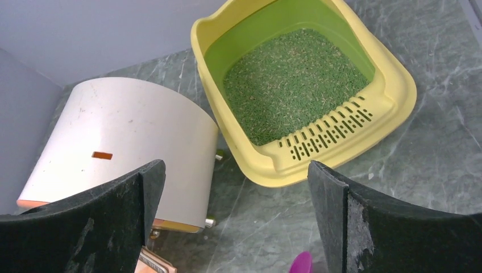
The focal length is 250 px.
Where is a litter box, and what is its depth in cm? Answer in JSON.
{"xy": [250, 21], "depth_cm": 51.8}
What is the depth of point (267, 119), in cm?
46.8
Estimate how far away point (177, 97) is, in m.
0.340
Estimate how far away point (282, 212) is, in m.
0.413
